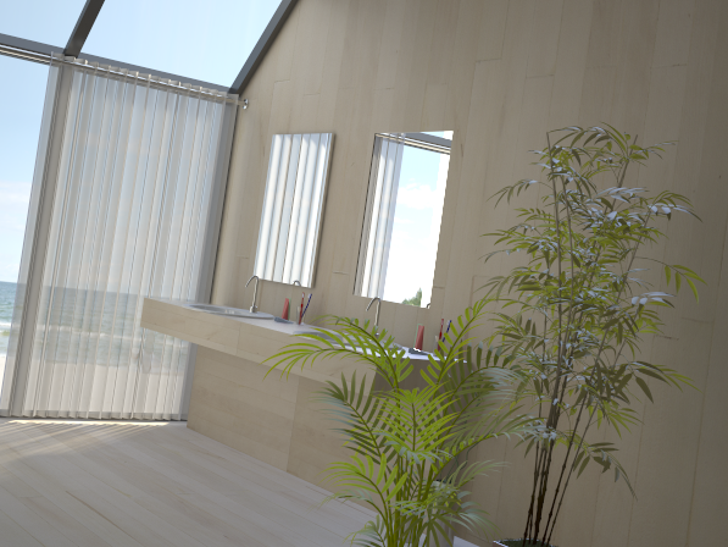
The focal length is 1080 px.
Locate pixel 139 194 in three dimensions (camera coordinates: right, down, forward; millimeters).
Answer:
(-1343, -475, 6562)

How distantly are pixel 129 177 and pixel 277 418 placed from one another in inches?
68.7

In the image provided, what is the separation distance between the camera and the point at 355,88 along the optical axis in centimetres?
592

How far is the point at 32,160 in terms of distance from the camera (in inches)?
632

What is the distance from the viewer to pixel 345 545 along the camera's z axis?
14.8 feet

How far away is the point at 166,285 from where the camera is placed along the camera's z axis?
6.74 metres

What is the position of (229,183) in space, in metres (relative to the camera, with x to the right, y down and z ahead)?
(-0.86, -0.58, 6.98)

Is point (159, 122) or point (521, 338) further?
point (159, 122)

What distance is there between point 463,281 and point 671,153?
127 centimetres

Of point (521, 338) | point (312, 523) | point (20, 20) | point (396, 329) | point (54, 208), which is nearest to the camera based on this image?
point (521, 338)

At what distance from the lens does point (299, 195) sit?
6.23 m

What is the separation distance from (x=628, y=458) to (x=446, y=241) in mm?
1473

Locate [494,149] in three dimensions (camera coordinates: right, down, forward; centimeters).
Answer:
(60, -57, 492)

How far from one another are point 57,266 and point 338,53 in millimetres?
2043

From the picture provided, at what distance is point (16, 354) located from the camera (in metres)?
6.23

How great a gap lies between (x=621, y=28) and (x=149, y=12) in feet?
43.3

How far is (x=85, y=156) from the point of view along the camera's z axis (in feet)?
21.0

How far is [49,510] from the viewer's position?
447 centimetres

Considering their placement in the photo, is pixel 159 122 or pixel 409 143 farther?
pixel 159 122

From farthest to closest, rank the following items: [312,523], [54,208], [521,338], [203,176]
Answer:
[203,176] > [54,208] > [312,523] > [521,338]

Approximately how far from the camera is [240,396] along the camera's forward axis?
6297 mm

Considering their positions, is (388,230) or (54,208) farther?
(54,208)

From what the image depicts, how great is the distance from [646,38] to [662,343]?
48.2 inches
